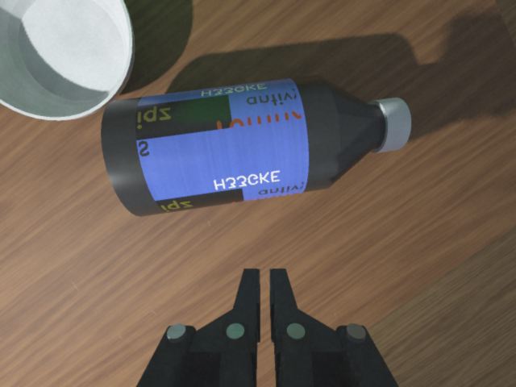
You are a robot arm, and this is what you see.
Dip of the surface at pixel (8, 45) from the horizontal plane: 50 degrees
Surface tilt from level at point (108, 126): 31 degrees
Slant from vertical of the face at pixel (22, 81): 38 degrees
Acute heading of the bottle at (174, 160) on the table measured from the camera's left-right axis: 8 degrees
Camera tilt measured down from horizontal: 78 degrees
